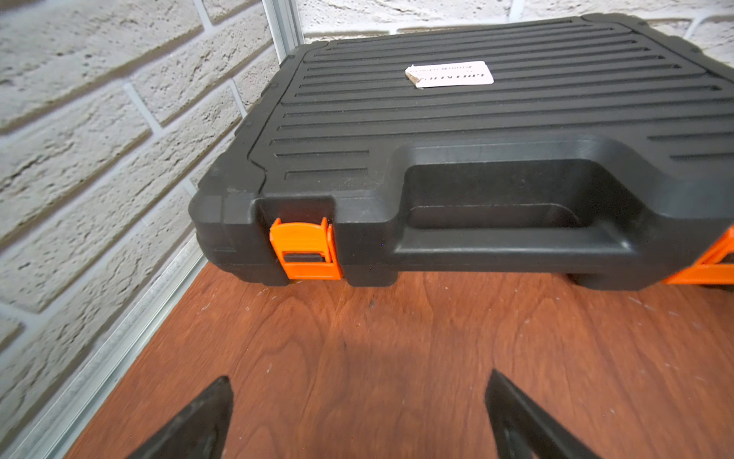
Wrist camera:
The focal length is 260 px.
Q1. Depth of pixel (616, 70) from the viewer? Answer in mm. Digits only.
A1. 187

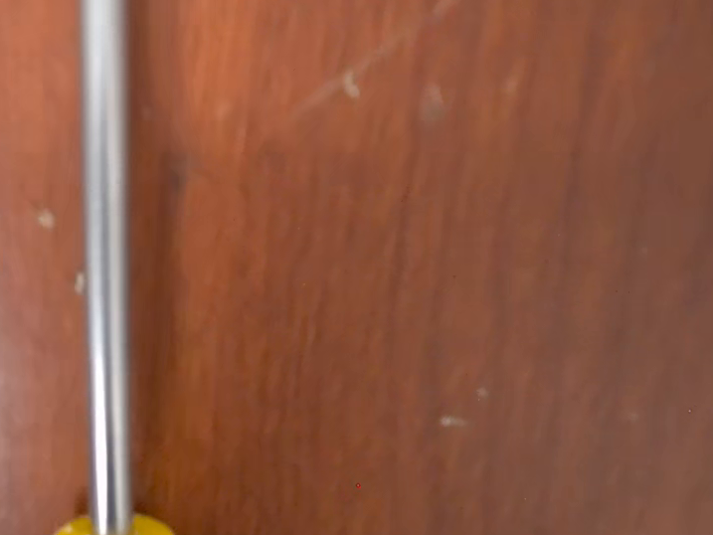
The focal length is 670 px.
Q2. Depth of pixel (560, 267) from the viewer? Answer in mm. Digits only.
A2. 81

